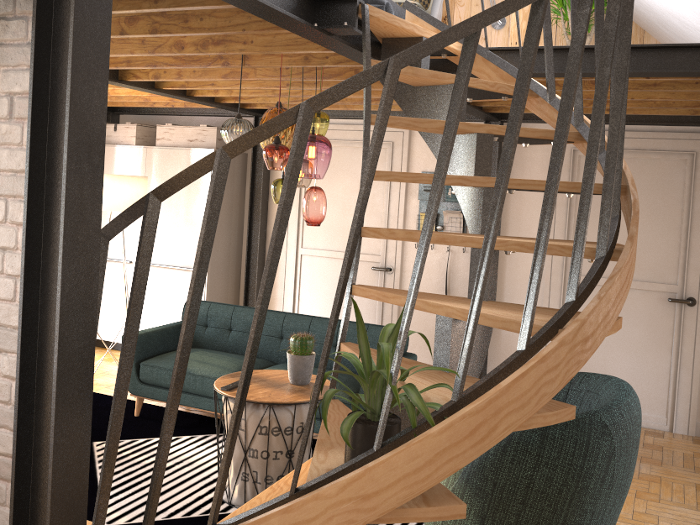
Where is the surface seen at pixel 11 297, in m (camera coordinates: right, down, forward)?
(-0.93, 0.10, 2.06)

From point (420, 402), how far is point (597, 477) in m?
1.23

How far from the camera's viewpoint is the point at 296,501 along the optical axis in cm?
196

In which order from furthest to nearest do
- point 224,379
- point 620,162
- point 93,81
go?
point 224,379 → point 620,162 → point 93,81

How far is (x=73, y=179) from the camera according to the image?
1.86 meters

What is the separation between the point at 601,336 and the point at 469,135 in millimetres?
1201

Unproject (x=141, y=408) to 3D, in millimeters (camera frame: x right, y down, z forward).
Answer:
(-1539, 1076, 5588)

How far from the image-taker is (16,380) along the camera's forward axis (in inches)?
76.4

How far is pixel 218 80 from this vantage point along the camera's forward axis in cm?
485

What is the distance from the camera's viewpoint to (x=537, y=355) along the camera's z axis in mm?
2100

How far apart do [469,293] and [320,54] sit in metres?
1.88

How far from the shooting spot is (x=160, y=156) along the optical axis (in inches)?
272

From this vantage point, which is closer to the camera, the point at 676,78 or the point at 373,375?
the point at 373,375

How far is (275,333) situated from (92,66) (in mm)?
3772

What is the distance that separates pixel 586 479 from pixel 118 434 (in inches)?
68.3

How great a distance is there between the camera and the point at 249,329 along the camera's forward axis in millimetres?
5592

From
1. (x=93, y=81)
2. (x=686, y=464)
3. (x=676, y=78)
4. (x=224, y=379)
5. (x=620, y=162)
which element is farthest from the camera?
(x=686, y=464)

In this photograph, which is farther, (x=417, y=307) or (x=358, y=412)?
(x=417, y=307)

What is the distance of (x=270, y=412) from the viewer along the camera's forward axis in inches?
152

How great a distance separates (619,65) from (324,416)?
1.52 meters

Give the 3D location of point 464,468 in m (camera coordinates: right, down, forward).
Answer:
(0.50, 0.90, 3.32)

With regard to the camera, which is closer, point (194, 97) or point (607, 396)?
point (607, 396)

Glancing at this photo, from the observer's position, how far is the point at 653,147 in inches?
224
